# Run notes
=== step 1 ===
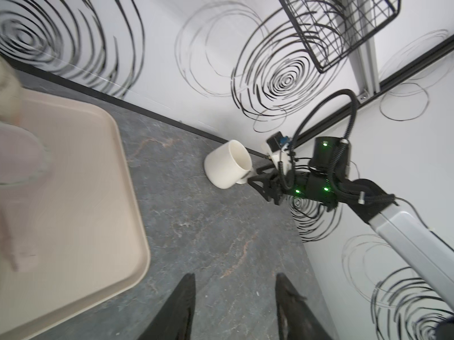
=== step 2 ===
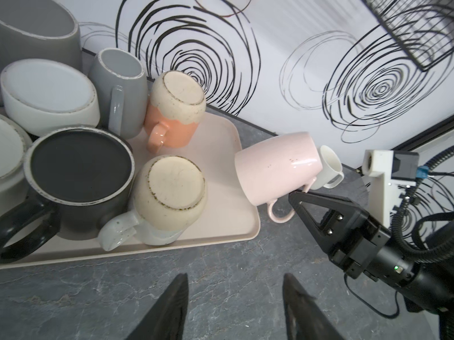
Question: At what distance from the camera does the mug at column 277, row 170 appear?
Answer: about 23.4 centimetres

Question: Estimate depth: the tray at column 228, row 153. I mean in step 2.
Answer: about 42.2 centimetres

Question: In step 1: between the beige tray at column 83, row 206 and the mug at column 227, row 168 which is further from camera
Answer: the mug

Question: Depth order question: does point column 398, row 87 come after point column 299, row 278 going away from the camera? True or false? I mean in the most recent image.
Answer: true

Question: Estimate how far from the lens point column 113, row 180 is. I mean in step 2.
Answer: about 18.6 centimetres

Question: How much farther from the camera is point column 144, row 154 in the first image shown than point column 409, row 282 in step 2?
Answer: 15.9 centimetres

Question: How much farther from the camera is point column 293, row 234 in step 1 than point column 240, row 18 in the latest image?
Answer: 27.4 centimetres

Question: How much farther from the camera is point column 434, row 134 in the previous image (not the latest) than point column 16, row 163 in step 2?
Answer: 35.8 centimetres

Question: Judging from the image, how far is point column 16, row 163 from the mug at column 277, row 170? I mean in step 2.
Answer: about 25.0 centimetres

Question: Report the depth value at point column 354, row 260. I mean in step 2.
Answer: about 20.3 centimetres

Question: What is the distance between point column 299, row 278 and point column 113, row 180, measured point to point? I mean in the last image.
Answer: about 35.8 centimetres

